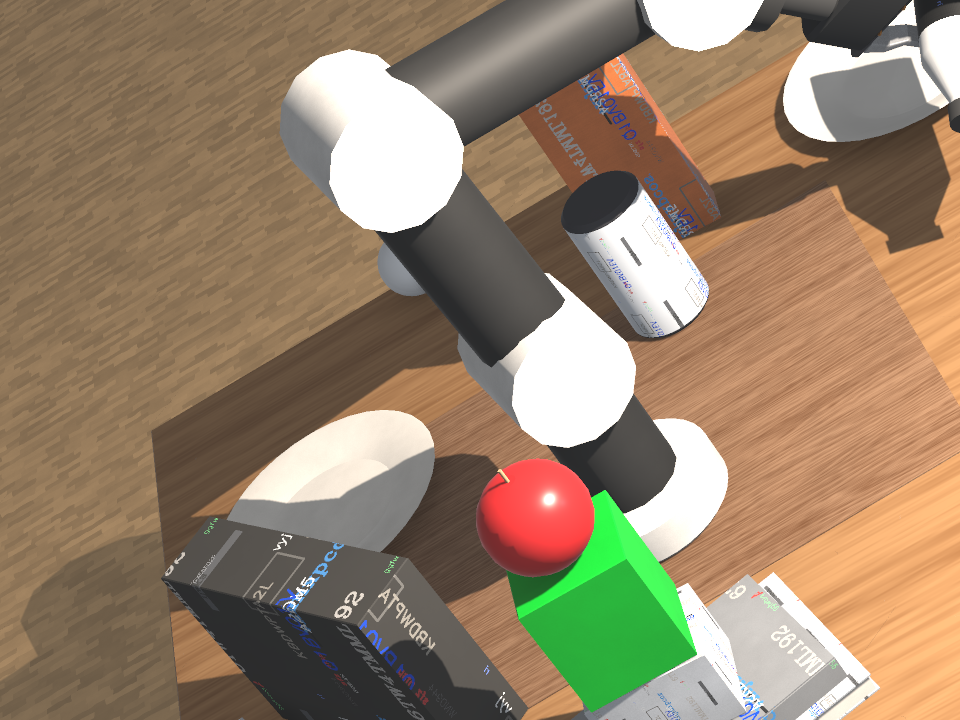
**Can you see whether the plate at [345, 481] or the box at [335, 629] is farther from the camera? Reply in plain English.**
Looks like the plate.

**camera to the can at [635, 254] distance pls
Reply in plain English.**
I'd estimate 2.25 meters.

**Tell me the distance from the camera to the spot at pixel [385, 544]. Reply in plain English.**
That's 2.27 meters.

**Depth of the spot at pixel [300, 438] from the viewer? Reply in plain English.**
That's 2.47 meters.

